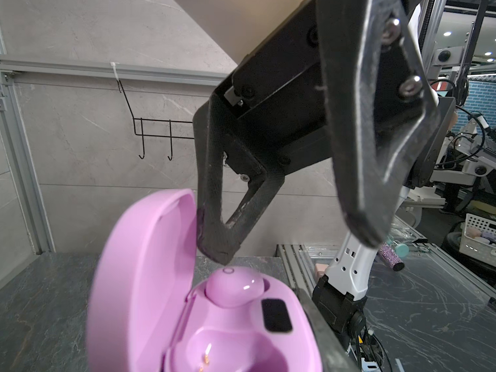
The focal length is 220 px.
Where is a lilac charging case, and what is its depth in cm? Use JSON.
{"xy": [224, 334], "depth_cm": 6.1}
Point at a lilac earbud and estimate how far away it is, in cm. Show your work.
Location: (235, 285)
Edges: (234, 266), (234, 307)
Size in pixels = 307 - 266 = 41 px
Physical size ≈ 1.4 cm
Depth = focal length · physical size / size in pixels = 220 · 1.4 / 41 = 7.5 cm
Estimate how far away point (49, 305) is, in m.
0.49
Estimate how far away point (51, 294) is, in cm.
51.8
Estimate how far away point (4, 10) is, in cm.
49.9
